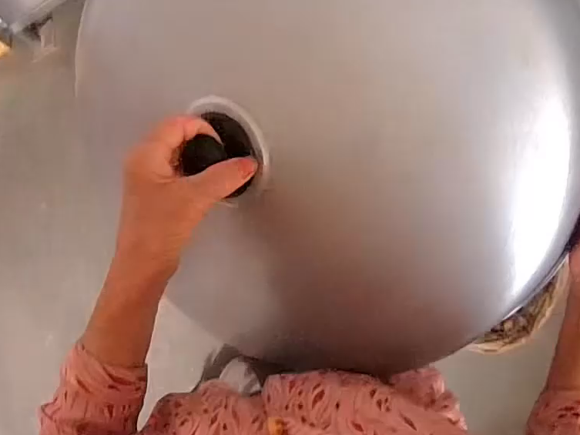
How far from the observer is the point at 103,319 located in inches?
11.80

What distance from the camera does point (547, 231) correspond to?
31.3cm

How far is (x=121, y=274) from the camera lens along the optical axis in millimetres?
296

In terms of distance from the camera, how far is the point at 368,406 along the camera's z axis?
1.037ft

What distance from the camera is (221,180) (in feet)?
1.03

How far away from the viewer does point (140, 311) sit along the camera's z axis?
0.31 metres

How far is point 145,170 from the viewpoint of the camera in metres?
0.30
